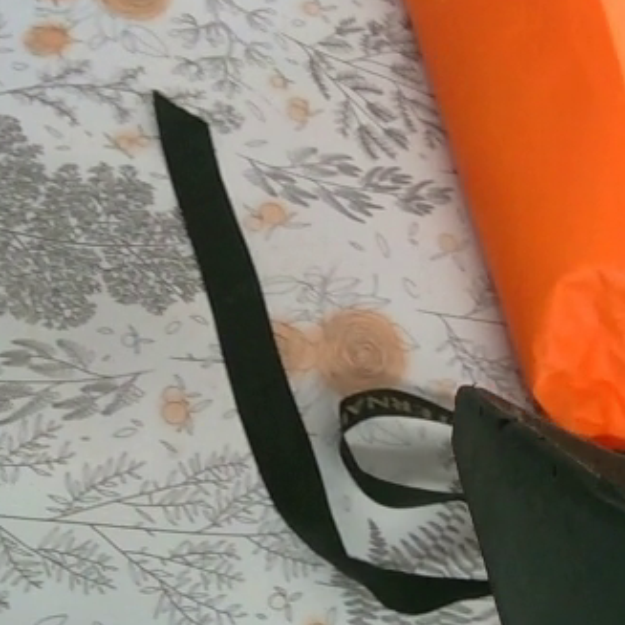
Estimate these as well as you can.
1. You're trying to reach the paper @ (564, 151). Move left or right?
right
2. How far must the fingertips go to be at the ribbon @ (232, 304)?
about 0.188 m
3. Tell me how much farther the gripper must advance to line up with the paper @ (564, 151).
about 0.189 m
